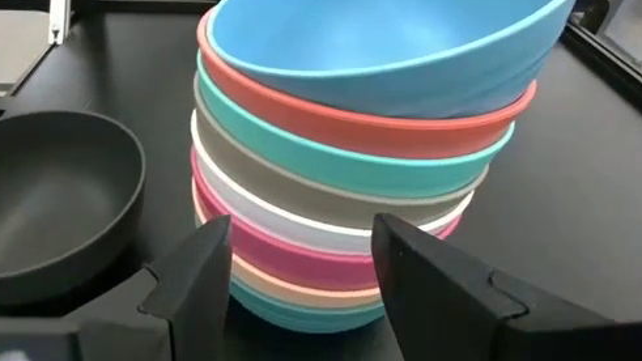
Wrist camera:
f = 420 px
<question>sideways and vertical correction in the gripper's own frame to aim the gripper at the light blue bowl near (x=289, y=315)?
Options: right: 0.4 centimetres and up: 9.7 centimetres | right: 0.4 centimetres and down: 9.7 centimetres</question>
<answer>right: 0.4 centimetres and down: 9.7 centimetres</answer>
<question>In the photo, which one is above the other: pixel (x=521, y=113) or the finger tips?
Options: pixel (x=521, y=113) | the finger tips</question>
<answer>pixel (x=521, y=113)</answer>
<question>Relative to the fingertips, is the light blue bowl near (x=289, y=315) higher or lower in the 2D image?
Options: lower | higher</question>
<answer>lower</answer>
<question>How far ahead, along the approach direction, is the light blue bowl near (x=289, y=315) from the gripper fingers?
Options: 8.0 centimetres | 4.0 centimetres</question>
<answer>8.0 centimetres</answer>
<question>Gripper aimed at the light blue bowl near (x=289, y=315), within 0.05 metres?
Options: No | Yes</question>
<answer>No</answer>
